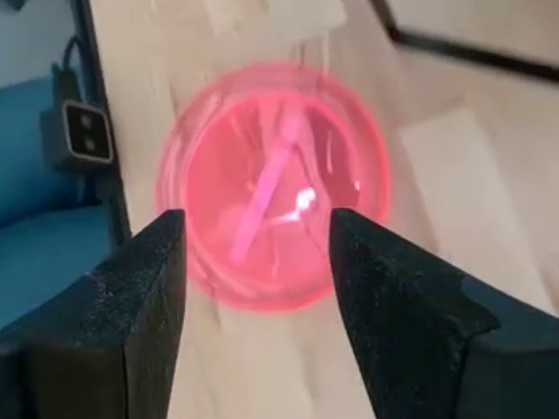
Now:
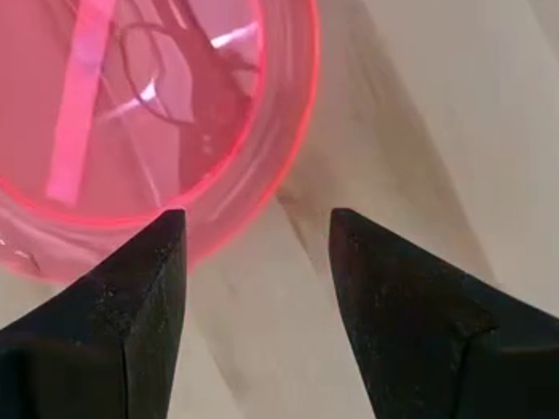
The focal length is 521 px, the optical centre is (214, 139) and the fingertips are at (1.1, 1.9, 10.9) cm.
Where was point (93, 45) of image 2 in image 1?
[270, 183]
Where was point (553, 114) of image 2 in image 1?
[520, 268]
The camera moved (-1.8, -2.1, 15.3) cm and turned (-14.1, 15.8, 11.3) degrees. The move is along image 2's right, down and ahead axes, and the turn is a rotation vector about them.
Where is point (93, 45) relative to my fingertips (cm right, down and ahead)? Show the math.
Match in image 1: (270, 183)
Lens distortion: small
Corrected for the turn = (270, 183) rotated by (14.1, -15.8, -11.3) degrees = (120, 56)
Shift in x = 120 - 93 = 27 px
Pixels from centre = 120 - 214 = -94 px
Depth = (focal length × move right - pixels from centre × move ahead) / shift = (521 × (-1.8) - (-94) × 15.3) / 27 = (-937.8 - (-1438.2)) / 27 = 500.4 / 27 = 18.5 cm
Right of the camera = (x - centre x) × depth / focal length = (93 - 214) × 18.5 / 521 = -4.3 cm
Down from the camera = (y - centre y) × depth / focal length = (45 - 139) × 18.5 / 521 = -3.3 cm
Offset = (right, down, depth) - fingertips = (-4.3, -3.3, 18.5) - (1.1, 1.9, 10.9) = (-5.4, -5.2, 7.6) cm
Is that point where the fingertips would close? no
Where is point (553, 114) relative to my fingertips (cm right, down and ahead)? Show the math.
Match in image 1: (520, 268)
Lens distortion: small
Corrected for the turn = (520, 268) rotated by (14.1, -15.8, -11.3) degrees = (352, 89)
Shift in x = 352 - 553 = -201 px
Pixels from centre = 352 - 214 = 138 px
Depth = (focal length × move right - pixels from centre × move ahead) / shift = (521 × (-1.8) - 138 × 15.3) / (-201) = (-937.8 - 2111.4) / (-201) = -3049.2 / (-201) = 15.2 cm
Right of the camera = (x - centre x) × depth / focal length = (553 - 214) × 15.2 / 521 = 9.9 cm
Down from the camera = (y - centre y) × depth / focal length = (114 - 139) × 15.2 / 521 = -0.7 cm
Offset = (right, down, depth) - fingertips = (9.9, -0.7, 15.2) - (1.1, 1.9, 10.9) = (8.8, -2.6, 4.3) cm
Is that point where the fingertips would close? no
